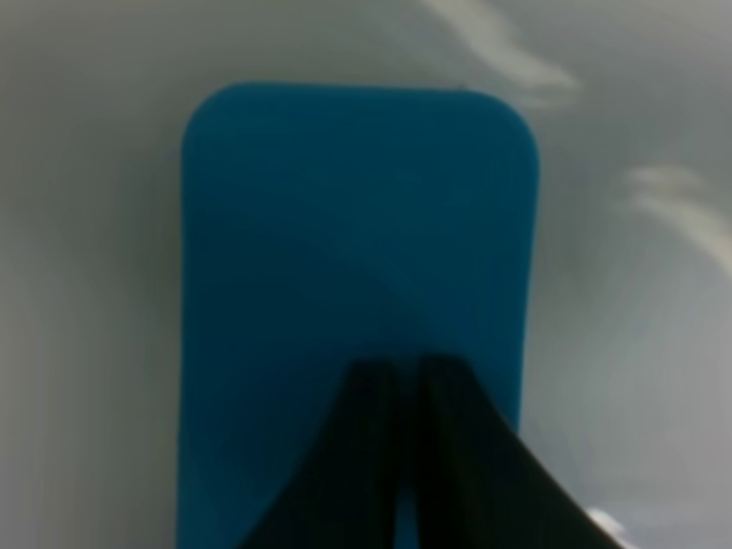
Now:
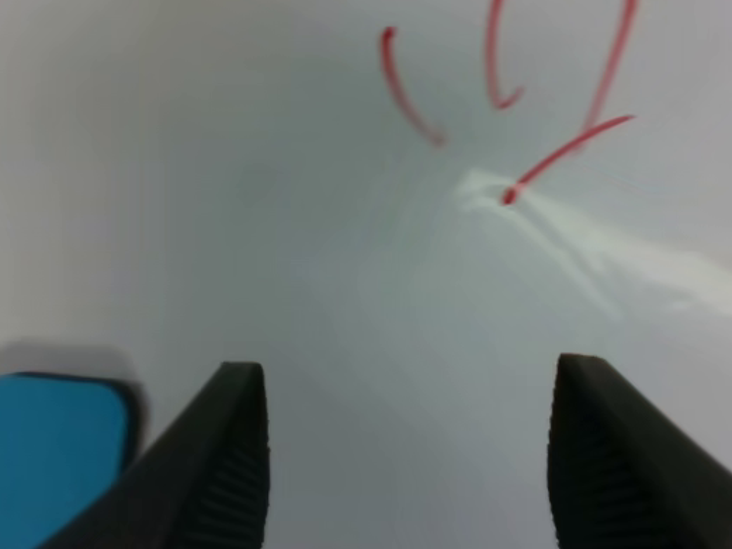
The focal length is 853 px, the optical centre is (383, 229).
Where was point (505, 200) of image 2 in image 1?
out of view
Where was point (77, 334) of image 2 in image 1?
out of view
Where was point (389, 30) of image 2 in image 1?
out of view
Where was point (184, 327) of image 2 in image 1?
out of view
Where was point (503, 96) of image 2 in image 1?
out of view
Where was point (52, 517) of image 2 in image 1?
on the gripper
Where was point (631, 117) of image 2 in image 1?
out of view
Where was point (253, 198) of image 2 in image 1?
out of view
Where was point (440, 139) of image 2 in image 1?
out of view
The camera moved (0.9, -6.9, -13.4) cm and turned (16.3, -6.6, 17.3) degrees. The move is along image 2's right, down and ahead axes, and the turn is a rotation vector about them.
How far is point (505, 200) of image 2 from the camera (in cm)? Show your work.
Match in image 1: out of view, so can't triangulate
Estimated depth: about 25.7 cm
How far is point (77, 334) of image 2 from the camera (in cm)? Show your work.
Match in image 1: out of view, so can't triangulate
Estimated depth: about 27.4 cm
